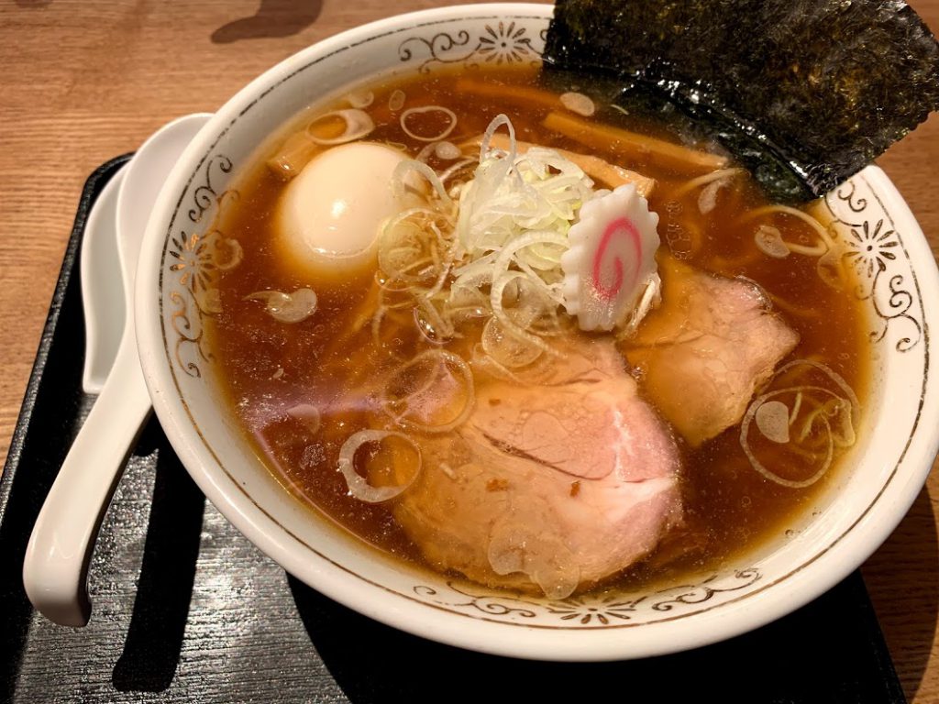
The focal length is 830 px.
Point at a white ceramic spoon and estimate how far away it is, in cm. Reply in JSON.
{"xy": [109, 412], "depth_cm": 23.3}
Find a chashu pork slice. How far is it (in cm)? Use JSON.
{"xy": [548, 482], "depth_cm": 22.6}
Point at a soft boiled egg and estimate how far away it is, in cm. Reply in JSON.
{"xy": [337, 209], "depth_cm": 26.0}
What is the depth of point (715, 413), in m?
0.240
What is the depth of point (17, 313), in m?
0.289
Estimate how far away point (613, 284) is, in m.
0.242
